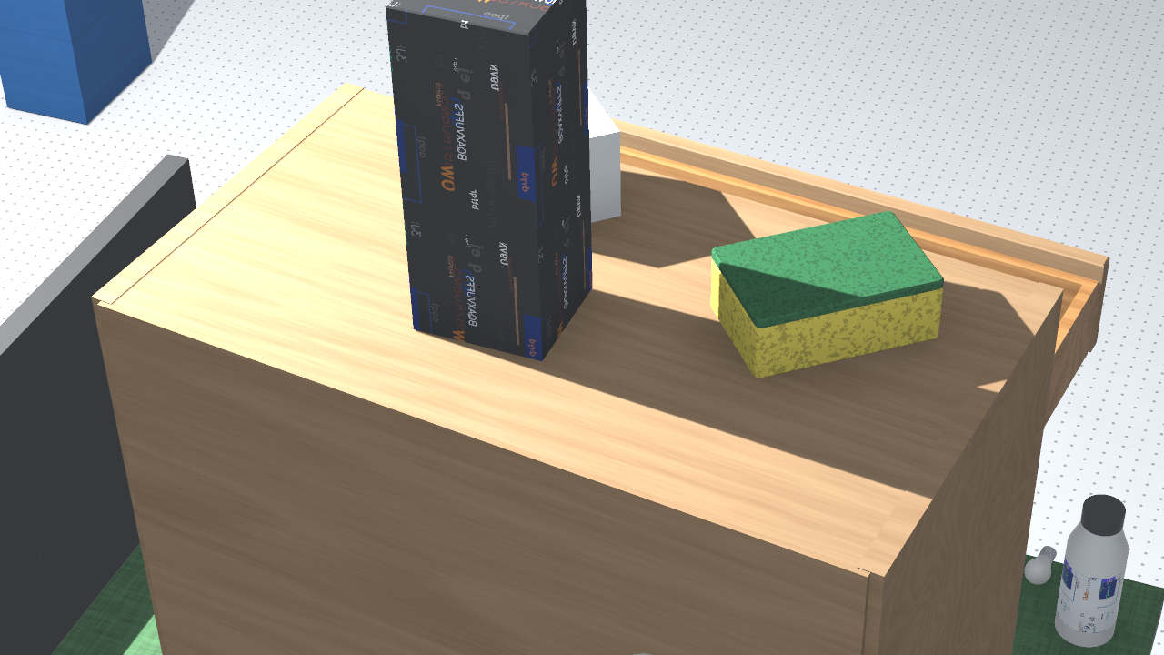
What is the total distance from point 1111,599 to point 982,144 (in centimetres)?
183.2

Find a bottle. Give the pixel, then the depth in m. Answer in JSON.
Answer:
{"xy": [1093, 573], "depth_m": 1.570}

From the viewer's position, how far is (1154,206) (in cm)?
320.2

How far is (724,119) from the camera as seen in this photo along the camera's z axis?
341.2cm

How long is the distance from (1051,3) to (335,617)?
8.777 feet

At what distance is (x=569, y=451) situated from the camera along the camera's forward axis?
1109 mm

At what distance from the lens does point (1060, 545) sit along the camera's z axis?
264.8cm

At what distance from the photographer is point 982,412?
3.692ft

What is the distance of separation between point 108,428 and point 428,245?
70.3cm

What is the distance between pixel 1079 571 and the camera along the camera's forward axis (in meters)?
1.576

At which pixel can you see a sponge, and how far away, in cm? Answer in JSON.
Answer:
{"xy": [825, 293], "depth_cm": 114.2}

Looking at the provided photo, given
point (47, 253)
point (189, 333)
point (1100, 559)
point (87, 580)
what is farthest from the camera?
point (47, 253)

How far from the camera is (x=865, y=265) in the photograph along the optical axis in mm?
1161

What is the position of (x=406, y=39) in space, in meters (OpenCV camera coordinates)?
(-0.086, -0.141, 1.074)

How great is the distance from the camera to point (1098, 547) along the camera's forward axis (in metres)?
1.561

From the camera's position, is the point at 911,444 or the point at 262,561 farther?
the point at 262,561

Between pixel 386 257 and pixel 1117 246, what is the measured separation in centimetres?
207.7

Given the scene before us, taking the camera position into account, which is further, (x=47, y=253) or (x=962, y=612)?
(x=47, y=253)

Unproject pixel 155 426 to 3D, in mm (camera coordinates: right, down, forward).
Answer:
(-243, 56, 1252)
